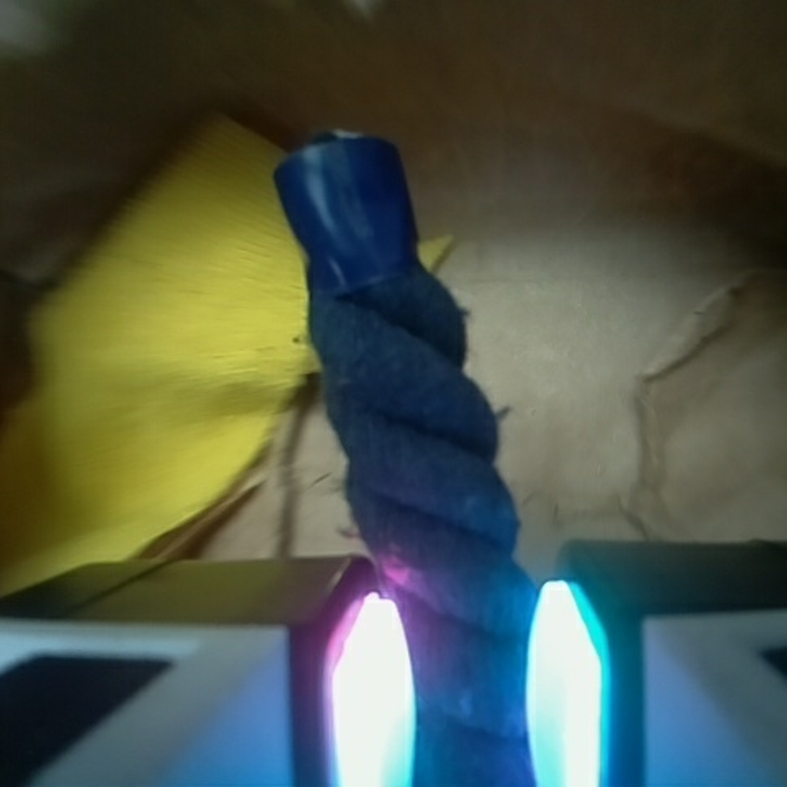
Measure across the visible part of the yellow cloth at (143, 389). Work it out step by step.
Real size ≈ 6.9 cm
Opposite edges: (44, 303), (240, 473)
Size in the image = √((240 − 44)² + (473 − 303)²) = 259 px
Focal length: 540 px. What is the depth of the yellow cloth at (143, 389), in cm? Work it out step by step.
Distance from the camera = focal length × real size / size in the image = 540 × 6.9 / 259 = 14.4 cm
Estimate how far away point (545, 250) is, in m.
0.138
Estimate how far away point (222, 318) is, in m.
0.132
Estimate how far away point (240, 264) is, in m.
0.129
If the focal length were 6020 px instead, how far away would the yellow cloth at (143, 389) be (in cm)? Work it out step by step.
Distance from the camera = focal length × real size / size in the image = 6020 × 6.9 / 259 = 160.4 cm
